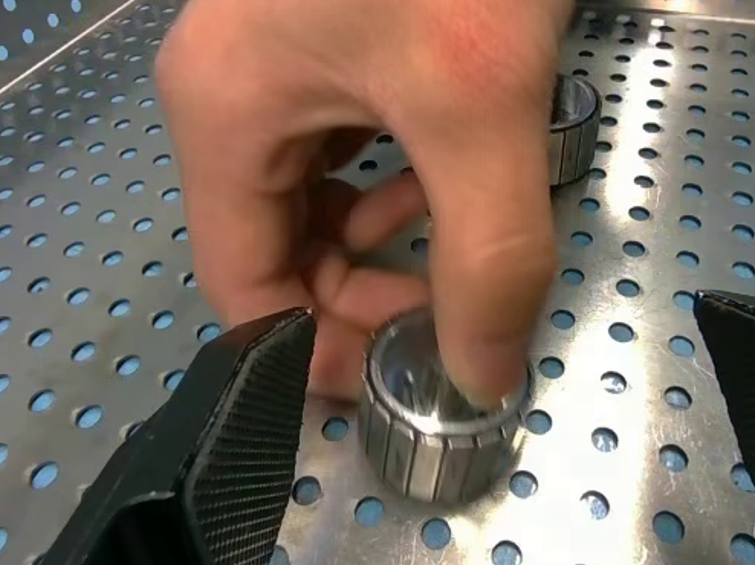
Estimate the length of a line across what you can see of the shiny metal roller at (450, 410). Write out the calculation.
Actual span ≈ 3.4 cm
Edge pixels: (364, 390), (519, 426)
Span in the image = √((519 - 364)² + (426 - 390)²) = 159 px
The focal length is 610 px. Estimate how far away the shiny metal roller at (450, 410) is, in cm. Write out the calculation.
Depth = focal length × actual span / span in the image = 610 × 3.4 / 159 = 13.0 cm
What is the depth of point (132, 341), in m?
0.17
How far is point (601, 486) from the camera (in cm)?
13.6
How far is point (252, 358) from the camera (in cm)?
7.8
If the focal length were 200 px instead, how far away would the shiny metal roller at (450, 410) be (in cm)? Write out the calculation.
Depth = focal length × actual span / span in the image = 200 × 3.4 / 159 = 4.3 cm
